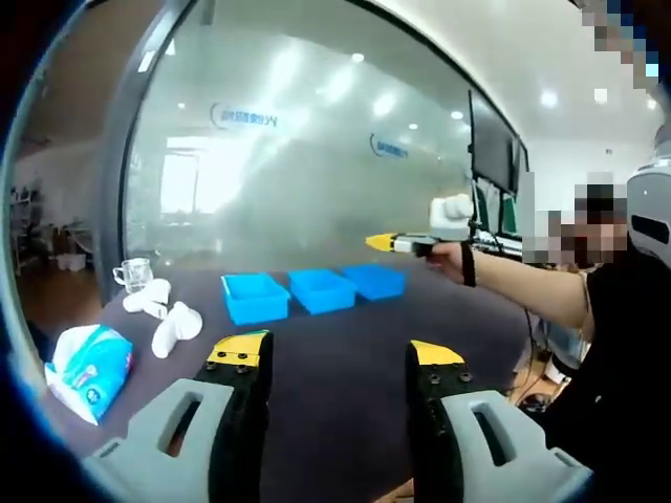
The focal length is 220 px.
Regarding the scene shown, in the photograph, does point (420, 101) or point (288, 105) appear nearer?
point (288, 105)

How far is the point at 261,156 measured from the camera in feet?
2.168

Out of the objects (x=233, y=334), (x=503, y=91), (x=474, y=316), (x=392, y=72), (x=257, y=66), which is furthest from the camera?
(x=503, y=91)

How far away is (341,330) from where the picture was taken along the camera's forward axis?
0.382 metres

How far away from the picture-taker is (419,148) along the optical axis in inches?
41.03

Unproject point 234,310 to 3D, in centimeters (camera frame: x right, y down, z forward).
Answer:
(-18.9, 11.9, 34.7)

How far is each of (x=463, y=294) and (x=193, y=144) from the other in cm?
94.7

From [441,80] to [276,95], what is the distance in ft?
3.914

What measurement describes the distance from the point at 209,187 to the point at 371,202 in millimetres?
634

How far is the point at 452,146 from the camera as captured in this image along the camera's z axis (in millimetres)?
1205

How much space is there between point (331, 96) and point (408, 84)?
0.532 metres

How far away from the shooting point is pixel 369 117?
2.803 feet

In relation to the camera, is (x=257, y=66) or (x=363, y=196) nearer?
(x=257, y=66)

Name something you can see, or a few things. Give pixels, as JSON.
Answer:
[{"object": "blue bins", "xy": [312, 290]}]

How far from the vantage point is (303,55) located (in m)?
0.643

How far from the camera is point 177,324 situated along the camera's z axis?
0.266m

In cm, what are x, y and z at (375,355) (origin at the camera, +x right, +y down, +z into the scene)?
(5.2, 17.1, 30.6)

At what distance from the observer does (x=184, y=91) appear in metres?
0.462
